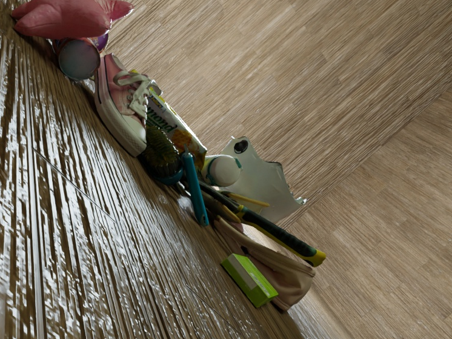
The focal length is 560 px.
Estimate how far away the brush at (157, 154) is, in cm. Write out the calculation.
Opposite edges: (146, 126), (182, 174)
Physical span parallel to the image plane: about 10.1 cm
Span in pixels = sqrt((182 - 146)^2 + (174 - 126)^2) = 60 px
Distance from the camera = focal length * physical span / span in pixels = 560 * 10.1 / 60 = 94.3 cm
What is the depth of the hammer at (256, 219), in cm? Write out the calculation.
Opposite edges: (187, 181), (321, 263)
Physical span parallel to the image plane: about 28.3 cm
Span in pixels = sqrt((321 - 187)^2 + (263 - 181)^2) = 157 px
Distance from the camera = focal length * physical span / span in pixels = 560 * 28.3 / 157 = 100.9 cm
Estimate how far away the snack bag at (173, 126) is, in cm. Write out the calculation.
Opposite edges: (148, 98), (201, 168)
Physical span parallel to the image plane: about 18.1 cm
Span in pixels = sqrt((201 - 148)^2 + (168 - 98)^2) = 88 px
Distance from the camera = focal length * physical span / span in pixels = 560 * 18.1 / 88 = 115.2 cm
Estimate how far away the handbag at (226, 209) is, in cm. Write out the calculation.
Opposite edges: (183, 188), (244, 210)
Physical span parallel to the image plane: about 14.0 cm
Span in pixels = sqrt((244 - 183)^2 + (210 - 188)^2) = 65 px
Distance from the camera = focal length * physical span / span in pixels = 560 * 14.0 / 65 = 120.6 cm
